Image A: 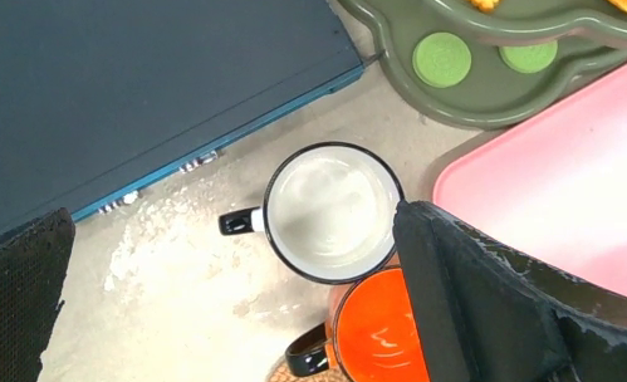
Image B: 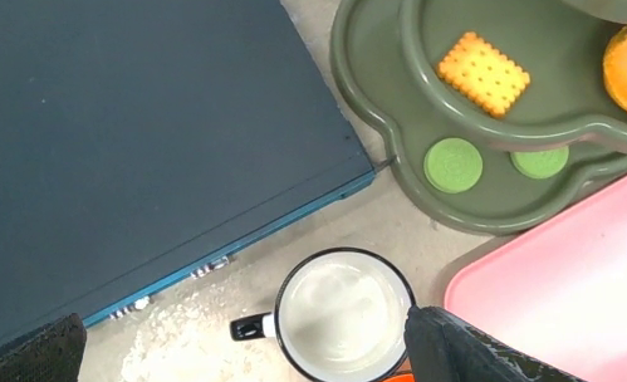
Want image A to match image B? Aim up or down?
up
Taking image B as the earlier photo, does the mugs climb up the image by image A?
yes
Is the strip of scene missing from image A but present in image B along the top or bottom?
top
